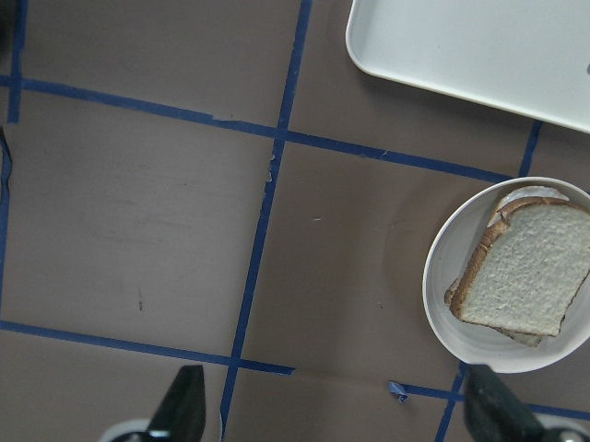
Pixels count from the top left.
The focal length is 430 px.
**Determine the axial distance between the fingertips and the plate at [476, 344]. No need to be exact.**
11in

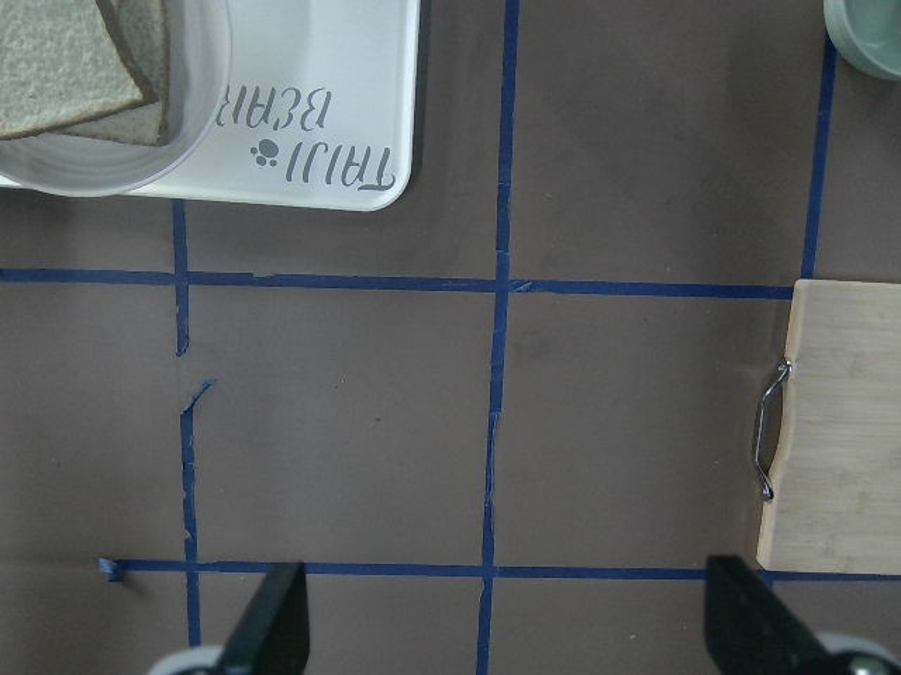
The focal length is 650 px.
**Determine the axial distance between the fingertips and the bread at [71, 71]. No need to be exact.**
10in

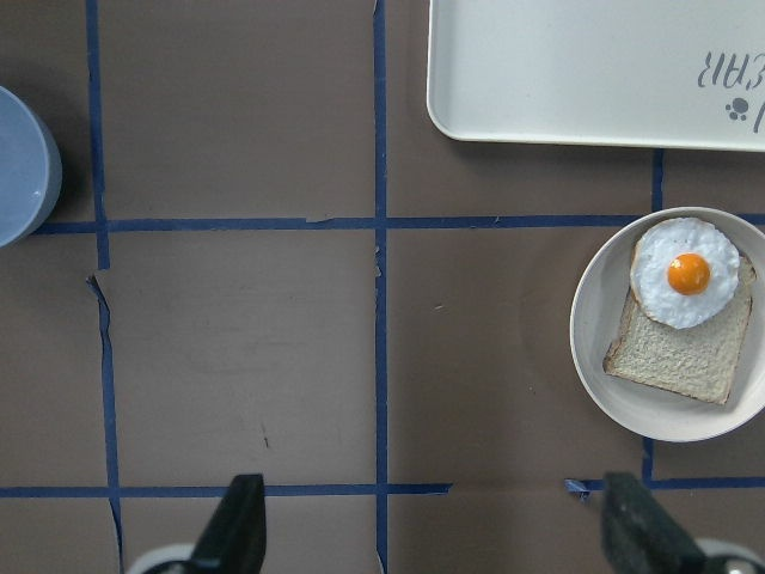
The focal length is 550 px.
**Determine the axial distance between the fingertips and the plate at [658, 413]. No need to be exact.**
12in

